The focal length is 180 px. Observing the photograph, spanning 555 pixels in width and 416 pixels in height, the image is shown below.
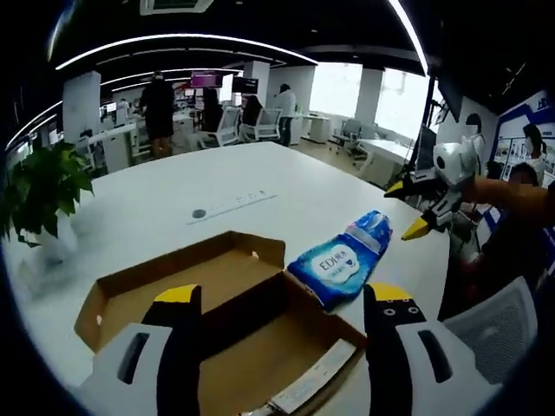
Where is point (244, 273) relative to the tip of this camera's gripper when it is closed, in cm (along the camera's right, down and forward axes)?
(-5.2, 4.5, 11.9)

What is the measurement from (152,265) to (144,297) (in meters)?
0.063

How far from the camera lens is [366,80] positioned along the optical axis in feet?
12.324

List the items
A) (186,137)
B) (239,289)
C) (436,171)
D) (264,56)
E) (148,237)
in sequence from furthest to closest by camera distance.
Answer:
1. (264,56)
2. (186,137)
3. (148,237)
4. (436,171)
5. (239,289)

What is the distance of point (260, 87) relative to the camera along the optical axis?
5683 mm

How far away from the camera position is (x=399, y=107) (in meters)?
3.462

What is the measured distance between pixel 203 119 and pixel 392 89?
4.499 meters

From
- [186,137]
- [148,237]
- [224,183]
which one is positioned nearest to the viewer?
[148,237]

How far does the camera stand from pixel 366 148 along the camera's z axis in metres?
2.032

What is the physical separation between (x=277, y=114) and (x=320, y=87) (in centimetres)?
305.1

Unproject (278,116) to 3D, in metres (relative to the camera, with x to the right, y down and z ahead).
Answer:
(-0.086, -1.576, 2.968)

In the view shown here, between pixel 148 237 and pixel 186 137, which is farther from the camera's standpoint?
pixel 186 137

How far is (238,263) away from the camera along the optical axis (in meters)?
0.285

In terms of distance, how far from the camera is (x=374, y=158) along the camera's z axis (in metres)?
2.429

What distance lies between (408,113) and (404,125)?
32.8 cm

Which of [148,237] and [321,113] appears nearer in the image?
[148,237]

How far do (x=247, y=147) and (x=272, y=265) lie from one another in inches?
35.41

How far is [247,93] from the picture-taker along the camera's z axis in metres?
3.282

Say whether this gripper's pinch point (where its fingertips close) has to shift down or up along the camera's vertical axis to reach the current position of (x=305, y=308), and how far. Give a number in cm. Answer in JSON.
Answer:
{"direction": "down", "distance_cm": 9.0}

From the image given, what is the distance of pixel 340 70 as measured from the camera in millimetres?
4152

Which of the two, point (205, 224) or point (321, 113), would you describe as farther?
point (321, 113)

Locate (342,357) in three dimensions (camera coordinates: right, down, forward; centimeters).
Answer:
(6.8, 17.6, 15.0)

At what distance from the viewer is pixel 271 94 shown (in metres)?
6.112

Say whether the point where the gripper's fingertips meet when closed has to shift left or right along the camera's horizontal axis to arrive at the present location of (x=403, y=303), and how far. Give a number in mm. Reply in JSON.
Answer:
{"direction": "right", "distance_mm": 68}

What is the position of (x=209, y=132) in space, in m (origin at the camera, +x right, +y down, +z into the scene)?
(-1.040, -1.035, 2.277)

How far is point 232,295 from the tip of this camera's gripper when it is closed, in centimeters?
10.5

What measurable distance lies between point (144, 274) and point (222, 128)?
239.4cm
